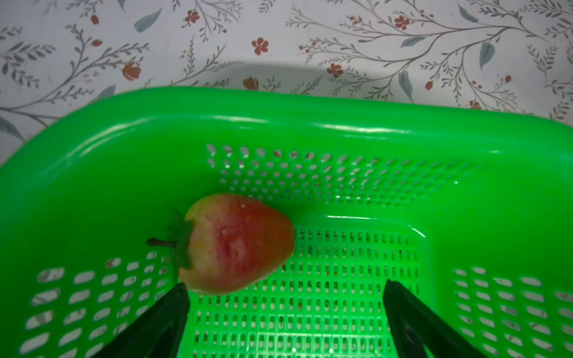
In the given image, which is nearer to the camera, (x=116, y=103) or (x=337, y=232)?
(x=116, y=103)

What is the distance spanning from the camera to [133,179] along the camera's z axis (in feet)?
0.295

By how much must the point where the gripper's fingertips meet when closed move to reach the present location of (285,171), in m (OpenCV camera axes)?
(0.000, -0.054, 0.012)

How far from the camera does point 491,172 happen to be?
0.096m

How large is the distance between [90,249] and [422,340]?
0.140 meters

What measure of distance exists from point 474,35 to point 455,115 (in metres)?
0.212

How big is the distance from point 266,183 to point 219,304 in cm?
9.7

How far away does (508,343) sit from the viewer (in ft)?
0.386

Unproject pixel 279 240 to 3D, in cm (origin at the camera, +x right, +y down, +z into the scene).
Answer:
(-0.5, 3.7, 13.0)

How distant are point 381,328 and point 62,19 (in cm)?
37.0

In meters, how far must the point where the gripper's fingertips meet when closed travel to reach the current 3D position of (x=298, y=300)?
0.066

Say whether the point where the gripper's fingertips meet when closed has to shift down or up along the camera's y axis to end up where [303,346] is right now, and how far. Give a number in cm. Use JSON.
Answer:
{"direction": "down", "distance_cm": 6.2}

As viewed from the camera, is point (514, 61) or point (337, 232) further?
point (514, 61)

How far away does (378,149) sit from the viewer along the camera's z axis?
86mm

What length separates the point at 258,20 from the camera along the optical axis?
7.72 inches

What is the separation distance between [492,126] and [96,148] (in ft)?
0.504

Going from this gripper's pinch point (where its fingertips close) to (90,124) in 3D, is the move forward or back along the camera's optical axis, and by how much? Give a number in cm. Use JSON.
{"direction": "back", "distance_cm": 2.1}

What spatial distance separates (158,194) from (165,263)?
5.5 centimetres

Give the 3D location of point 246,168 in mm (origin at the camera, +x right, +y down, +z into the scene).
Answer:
(-21, -5, 105)

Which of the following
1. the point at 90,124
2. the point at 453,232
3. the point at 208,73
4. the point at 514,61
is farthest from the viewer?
the point at 514,61

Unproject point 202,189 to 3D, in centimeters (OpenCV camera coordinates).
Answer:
(-5.1, 0.6, 12.2)

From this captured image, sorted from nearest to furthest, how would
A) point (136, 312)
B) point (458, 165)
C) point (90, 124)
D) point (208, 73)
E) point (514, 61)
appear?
point (90, 124) < point (458, 165) < point (136, 312) < point (208, 73) < point (514, 61)

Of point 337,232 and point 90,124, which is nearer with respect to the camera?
point 90,124

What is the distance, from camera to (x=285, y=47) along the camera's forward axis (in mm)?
193

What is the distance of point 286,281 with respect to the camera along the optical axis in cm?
15.2

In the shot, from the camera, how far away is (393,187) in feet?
0.397

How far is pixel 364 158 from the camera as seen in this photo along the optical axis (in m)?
0.093
